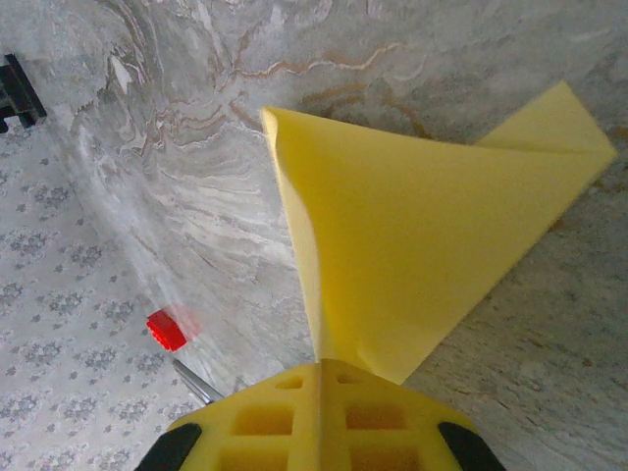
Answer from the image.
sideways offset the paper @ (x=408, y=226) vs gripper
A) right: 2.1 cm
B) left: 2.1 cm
A) right: 2.1 cm
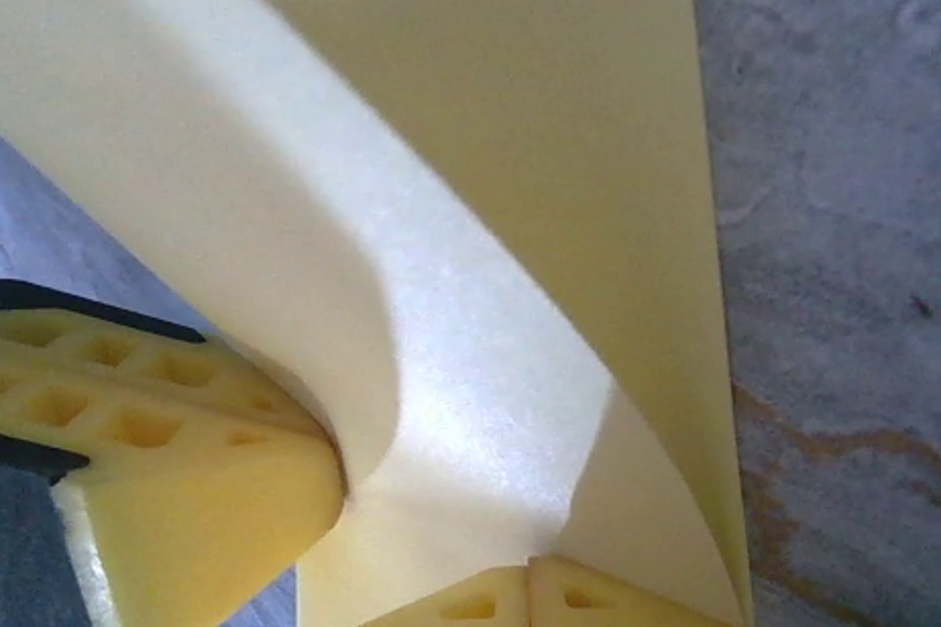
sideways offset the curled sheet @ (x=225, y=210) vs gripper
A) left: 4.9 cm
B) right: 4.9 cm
A) left: 4.9 cm
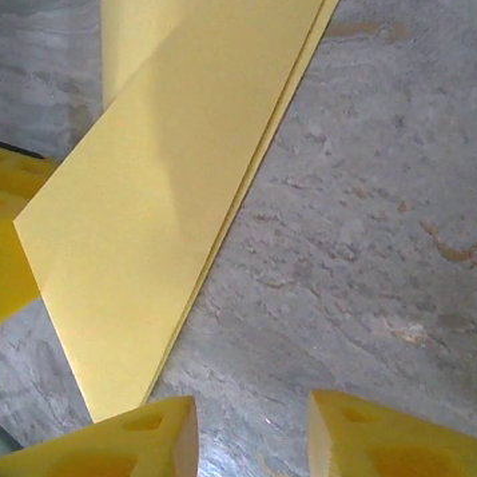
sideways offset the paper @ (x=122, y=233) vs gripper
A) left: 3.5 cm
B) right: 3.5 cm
A) left: 3.5 cm
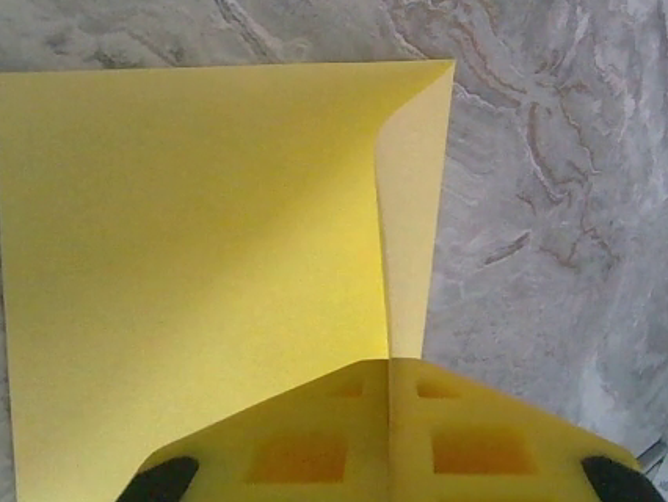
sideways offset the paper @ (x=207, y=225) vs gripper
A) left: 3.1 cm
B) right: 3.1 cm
A) left: 3.1 cm
